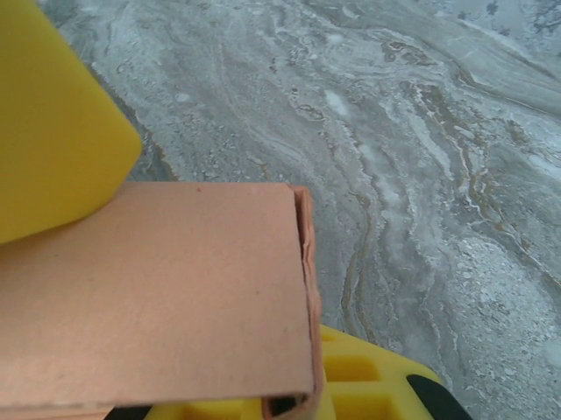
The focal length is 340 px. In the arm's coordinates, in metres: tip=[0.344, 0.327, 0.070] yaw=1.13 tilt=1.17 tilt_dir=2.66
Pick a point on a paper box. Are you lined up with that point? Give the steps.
Paper box: pixel (173, 297)
Going straight down, the gripper lands at: (285, 339)
Gap right in the picture ~ -0.023 m
Gap up in the picture ~ -0.008 m (as if seen from straight overhead; perspective puts the point's pixel above the landing spot)
Picture right, in the arm's axes = (cos(yaw), sin(yaw)) = (cos(1.13), sin(1.13)) = (0.427, 0.904)
Picture up, in the arm's axes = (-sin(yaw), cos(yaw)) = (-0.904, 0.427)
Move = gap right * picture right + gap up * picture up = -0.023 * (0.427, 0.904) + (-0.008) * (-0.904, 0.427) = (-0.003, -0.024) m
Goal = tip + move = (0.344, 0.327) + (-0.003, -0.024) = (0.341, 0.303) m
Distance to move = sqrt((-0.003)**2 + (-0.024)**2) = 0.024 m
Lined up (within 0.02 m)? 0.024 >= 0.02, so no
